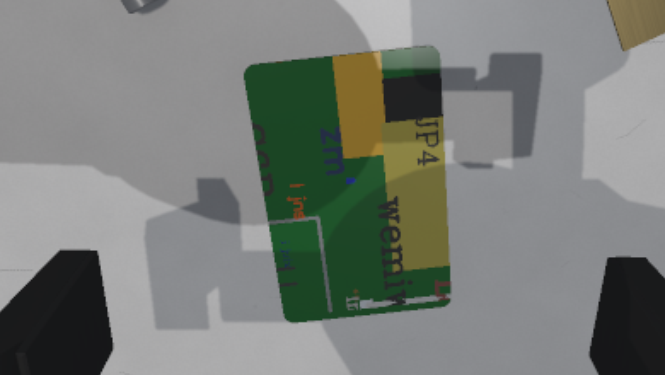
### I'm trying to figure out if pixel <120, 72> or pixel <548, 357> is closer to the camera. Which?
pixel <120, 72>

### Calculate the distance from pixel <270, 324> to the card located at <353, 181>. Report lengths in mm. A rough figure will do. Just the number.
58

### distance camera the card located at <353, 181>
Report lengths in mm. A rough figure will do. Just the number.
185

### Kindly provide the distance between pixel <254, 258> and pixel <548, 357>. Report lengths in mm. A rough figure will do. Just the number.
105

